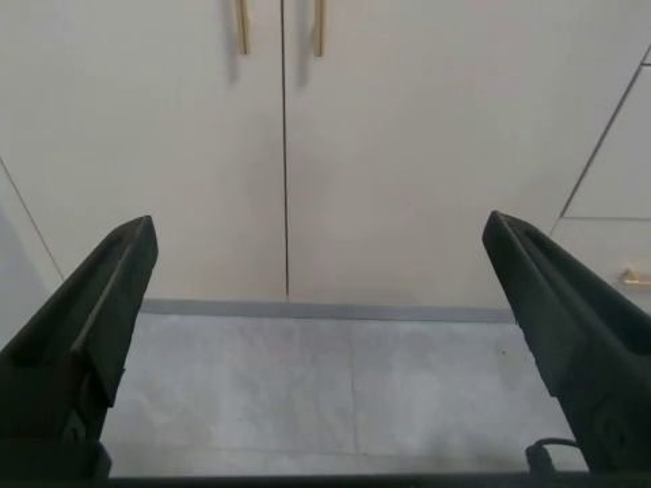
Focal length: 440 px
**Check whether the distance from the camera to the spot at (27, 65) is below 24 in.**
Yes.

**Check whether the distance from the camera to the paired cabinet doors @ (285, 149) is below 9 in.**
No.

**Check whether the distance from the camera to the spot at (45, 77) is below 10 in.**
No.

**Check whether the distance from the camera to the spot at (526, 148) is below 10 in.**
No.

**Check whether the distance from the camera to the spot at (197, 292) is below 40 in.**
Yes.

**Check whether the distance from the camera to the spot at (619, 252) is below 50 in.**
Yes.

